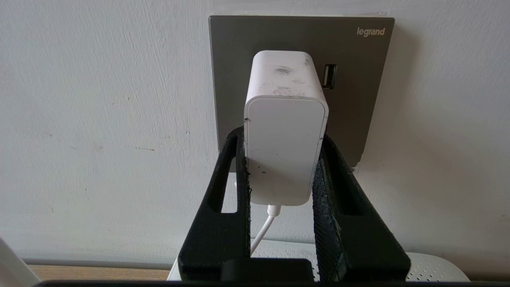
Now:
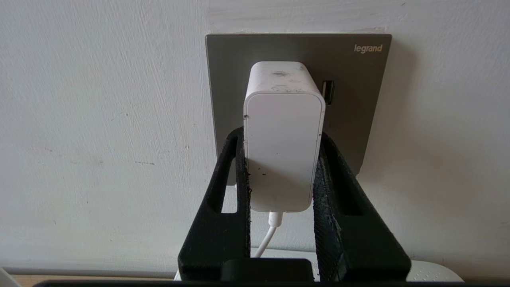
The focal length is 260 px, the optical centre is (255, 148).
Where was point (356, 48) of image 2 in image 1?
[359, 31]
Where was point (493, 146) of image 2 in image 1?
[494, 136]
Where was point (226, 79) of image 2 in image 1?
[228, 62]
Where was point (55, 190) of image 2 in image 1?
[54, 176]
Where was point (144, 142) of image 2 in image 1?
[144, 127]
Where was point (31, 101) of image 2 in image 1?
[32, 83]
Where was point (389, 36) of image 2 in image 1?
[392, 19]
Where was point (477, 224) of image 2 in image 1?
[478, 216]
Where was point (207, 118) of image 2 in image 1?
[209, 103]
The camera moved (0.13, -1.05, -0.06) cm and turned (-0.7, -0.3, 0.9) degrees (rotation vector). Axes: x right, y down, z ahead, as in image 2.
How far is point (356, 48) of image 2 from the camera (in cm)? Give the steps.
In image 1: (359, 31)
Lens distortion: small
Without the rotation = (359, 31) rotated by (0.7, 0.3, -0.9) degrees = (359, 25)
Disparity in y = 25 - 48 = -23 px
Pixels from centre = 25 - 148 = -123 px
Depth = (focal length · move down - pixels from centre · move ahead) / disparity = (260 · (-1.05) - (-123) · (-0.06)) / (-23) = (-273 - 7.38) / (-23) = -280.38 / (-23) = 12.2 cm
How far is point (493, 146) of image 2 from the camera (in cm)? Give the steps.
In image 1: (494, 136)
Lens distortion: small
Without the rotation = (494, 136) rotated by (0.7, 0.3, -0.9) degrees = (496, 129)
Disparity in y = 129 - 146 = -17 px
Pixels from centre = 129 - 148 = -19 px
Depth = (focal length · move down - pixels from centre · move ahead) / disparity = (260 · (-1.05) - (-19) · (-0.06)) / (-17) = (-273 - 1.14) / (-17) = -274.14 / (-17) = 16.1 cm
